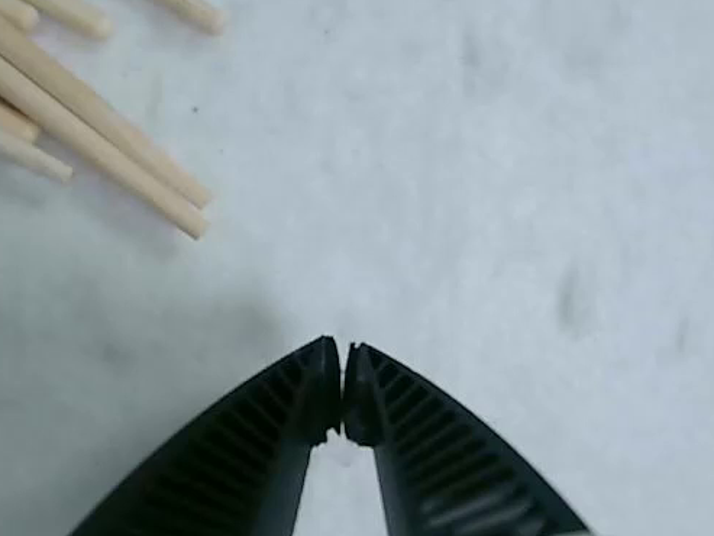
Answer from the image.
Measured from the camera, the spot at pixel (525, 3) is 19 centimetres away.
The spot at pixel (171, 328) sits 16 centimetres from the camera.
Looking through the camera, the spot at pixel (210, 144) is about 17 centimetres away.
